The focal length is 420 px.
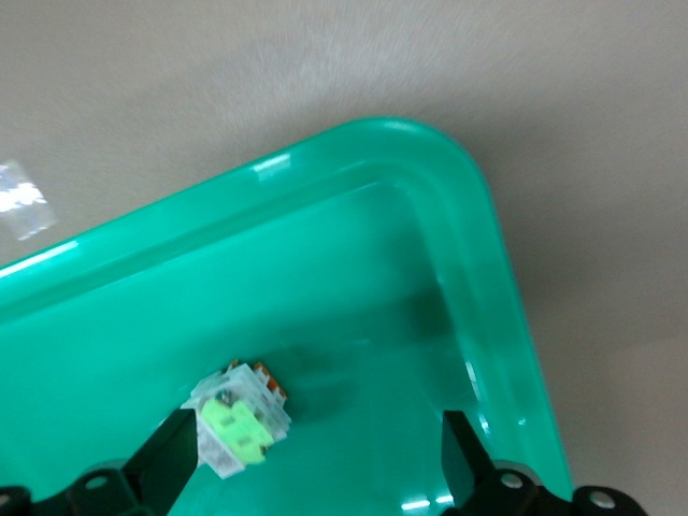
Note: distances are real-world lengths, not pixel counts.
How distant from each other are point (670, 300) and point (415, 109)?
0.434 feet

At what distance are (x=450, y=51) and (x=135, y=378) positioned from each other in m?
0.206

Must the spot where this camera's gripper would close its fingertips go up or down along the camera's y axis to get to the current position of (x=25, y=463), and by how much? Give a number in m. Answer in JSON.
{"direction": "down", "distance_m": 0.053}

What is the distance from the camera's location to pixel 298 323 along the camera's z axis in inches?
7.50

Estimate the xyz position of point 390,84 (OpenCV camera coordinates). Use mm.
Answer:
(16, -65, 152)

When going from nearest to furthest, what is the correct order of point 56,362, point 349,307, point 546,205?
point 546,205 → point 349,307 → point 56,362

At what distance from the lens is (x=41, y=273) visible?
0.167m

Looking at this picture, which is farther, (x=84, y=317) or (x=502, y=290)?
(x=84, y=317)

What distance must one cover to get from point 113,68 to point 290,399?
0.531ft

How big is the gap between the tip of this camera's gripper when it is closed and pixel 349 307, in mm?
49

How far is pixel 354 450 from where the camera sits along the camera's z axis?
0.214m

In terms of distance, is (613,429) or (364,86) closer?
(364,86)

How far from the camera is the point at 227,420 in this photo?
0.574 feet

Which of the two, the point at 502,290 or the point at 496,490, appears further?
the point at 502,290

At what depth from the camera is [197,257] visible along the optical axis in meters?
0.183

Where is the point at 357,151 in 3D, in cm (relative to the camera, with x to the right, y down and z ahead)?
(0.3, -3.6, 13.6)

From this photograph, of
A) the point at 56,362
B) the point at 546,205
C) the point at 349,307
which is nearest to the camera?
the point at 546,205

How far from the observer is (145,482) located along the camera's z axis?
0.113m

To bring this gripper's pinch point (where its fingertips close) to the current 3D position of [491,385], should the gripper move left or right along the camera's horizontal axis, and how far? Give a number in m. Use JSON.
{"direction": "right", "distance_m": 0.072}

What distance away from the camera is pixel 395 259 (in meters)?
0.176

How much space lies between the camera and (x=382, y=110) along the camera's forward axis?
155mm

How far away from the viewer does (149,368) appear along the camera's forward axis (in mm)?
206

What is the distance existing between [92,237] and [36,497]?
191 millimetres

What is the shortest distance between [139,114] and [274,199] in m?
0.068

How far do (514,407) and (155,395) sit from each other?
6.75 inches

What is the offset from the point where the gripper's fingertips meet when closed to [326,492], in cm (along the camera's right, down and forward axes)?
(-0.1, 6.3, 6.1)

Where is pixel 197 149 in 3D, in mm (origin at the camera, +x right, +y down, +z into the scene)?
(-60, -45, 166)
